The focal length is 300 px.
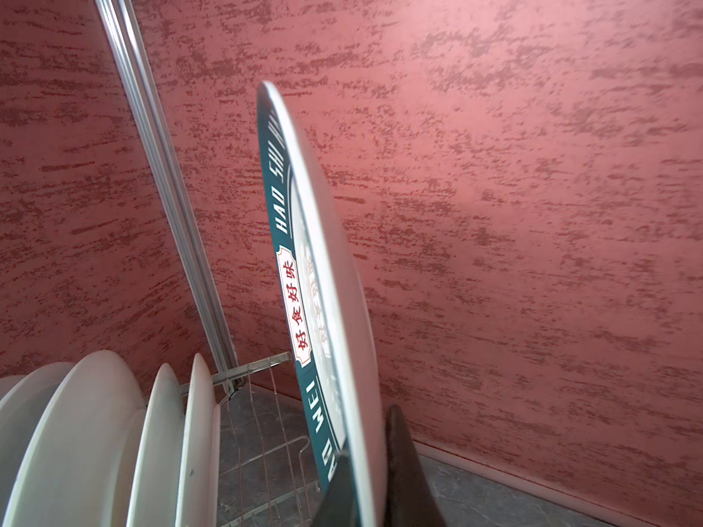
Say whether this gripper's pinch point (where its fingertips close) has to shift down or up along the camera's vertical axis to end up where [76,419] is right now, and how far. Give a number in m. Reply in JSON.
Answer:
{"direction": "down", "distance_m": 0.033}

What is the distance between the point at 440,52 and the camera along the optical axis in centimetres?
31.1

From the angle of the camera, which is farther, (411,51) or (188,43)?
(188,43)

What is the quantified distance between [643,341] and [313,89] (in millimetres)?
517

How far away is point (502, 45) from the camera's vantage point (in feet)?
0.938

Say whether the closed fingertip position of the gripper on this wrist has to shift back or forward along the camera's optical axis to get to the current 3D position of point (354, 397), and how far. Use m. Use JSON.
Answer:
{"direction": "back", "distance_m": 0.029}

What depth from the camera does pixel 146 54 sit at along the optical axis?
0.493 metres

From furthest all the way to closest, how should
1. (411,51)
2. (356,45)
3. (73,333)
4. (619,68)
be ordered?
(73,333) → (356,45) → (411,51) → (619,68)

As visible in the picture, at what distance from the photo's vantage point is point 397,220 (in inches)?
16.47

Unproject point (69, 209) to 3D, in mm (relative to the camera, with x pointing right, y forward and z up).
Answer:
(-413, 466, 75)

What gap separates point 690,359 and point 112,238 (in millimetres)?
841

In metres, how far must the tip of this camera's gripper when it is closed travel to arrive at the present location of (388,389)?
0.527

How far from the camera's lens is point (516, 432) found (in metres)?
0.498

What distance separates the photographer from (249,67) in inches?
16.62

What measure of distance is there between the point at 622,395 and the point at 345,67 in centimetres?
55.2

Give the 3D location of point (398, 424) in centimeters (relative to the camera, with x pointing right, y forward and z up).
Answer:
(1.3, 8.3, -4.2)

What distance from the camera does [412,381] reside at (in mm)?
548

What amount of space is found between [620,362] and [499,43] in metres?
0.400

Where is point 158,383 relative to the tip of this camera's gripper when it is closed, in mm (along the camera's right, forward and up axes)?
(-139, 123, -30)

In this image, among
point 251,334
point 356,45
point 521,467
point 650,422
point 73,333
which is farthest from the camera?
point 251,334

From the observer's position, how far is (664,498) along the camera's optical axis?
0.430 metres

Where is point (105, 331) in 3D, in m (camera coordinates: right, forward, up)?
(-0.411, 0.534, -0.107)

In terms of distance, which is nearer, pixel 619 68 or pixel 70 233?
pixel 619 68

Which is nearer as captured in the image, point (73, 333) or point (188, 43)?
point (188, 43)

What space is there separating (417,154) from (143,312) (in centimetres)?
56.0

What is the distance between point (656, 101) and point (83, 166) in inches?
28.31

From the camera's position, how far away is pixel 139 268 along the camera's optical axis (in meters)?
0.568
